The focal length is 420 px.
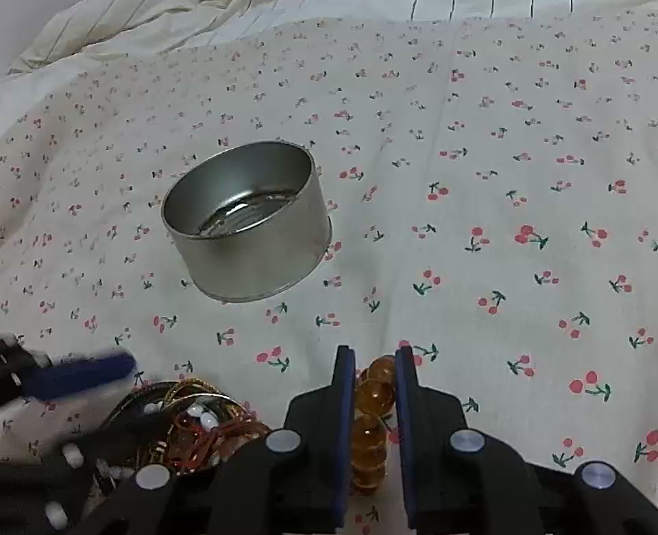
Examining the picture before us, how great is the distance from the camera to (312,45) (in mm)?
474

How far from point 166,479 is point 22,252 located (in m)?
0.43

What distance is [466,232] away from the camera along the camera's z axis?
220mm

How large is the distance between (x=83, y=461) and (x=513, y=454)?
142 millimetres

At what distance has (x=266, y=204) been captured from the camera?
291mm

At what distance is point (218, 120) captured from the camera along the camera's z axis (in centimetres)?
40.1

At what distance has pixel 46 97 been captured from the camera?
48.1 cm

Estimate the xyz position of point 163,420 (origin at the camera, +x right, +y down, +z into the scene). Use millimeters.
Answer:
(-73, 65, 164)

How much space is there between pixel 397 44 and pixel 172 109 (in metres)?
0.27

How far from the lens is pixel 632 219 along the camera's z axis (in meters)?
0.19

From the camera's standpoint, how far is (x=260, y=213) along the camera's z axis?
288mm

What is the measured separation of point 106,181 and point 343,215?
270mm

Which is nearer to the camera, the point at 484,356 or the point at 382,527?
the point at 382,527

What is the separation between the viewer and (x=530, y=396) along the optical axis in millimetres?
154

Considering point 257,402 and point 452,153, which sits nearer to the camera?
point 257,402

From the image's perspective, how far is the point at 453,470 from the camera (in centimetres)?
7.3

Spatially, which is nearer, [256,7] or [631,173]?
[631,173]

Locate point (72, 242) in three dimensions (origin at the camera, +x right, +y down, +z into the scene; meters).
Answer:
(-0.242, -0.022, 0.345)

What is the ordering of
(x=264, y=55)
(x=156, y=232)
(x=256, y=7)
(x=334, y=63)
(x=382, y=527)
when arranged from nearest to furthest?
(x=382, y=527) → (x=156, y=232) → (x=334, y=63) → (x=264, y=55) → (x=256, y=7)

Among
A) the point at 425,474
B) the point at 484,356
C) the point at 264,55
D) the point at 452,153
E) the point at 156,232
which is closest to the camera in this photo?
the point at 425,474

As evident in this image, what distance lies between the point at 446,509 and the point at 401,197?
8.25 inches

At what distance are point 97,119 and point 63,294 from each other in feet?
1.13

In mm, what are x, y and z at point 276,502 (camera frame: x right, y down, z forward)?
(-10, 42, 68)
